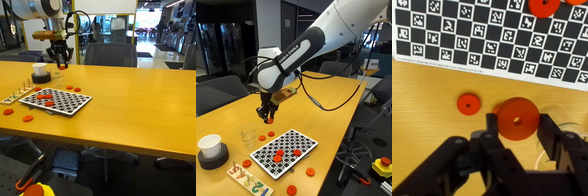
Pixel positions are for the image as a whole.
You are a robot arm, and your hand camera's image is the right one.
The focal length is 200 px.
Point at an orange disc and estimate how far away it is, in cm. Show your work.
Location: (509, 130)
Edge pixels: (512, 97), (523, 139)
Size in the image = √((523 - 512)² + (139 - 97)²) = 43 px
Actual size ≈ 3.7 cm
Depth = focal length × actual size / size in the image = 200 × 3.7 / 43 = 17.2 cm
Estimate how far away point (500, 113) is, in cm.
16.3
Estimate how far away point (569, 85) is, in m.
0.294
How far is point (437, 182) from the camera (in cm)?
8.9
